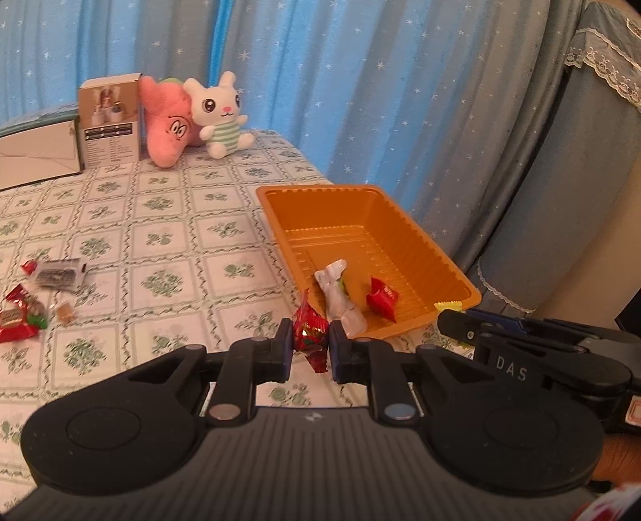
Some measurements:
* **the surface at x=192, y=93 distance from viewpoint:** 52.6 centimeters
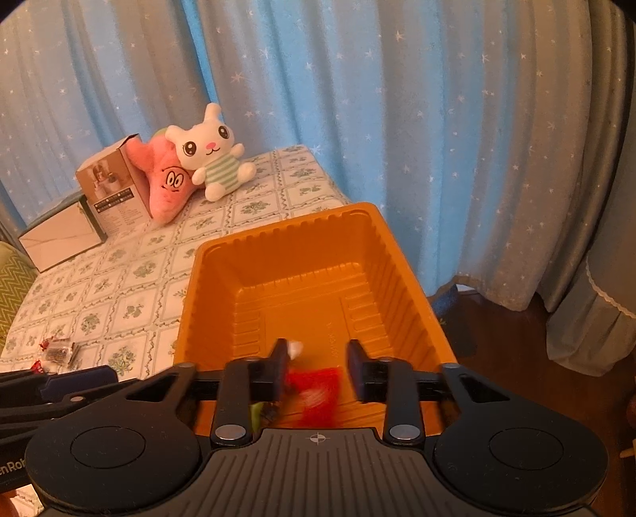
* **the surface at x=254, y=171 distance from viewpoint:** 55.7 centimeters
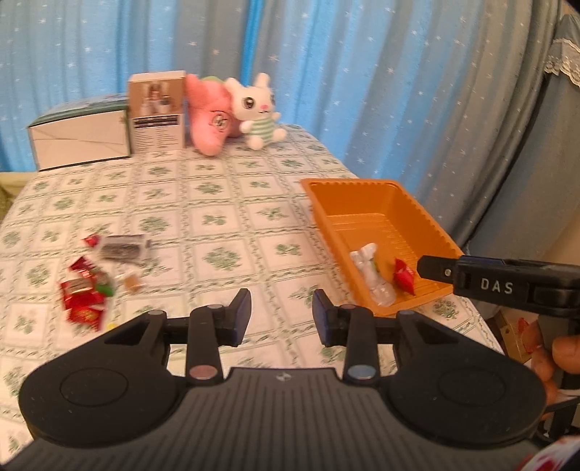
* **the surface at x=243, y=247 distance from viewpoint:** 40.5 centimeters
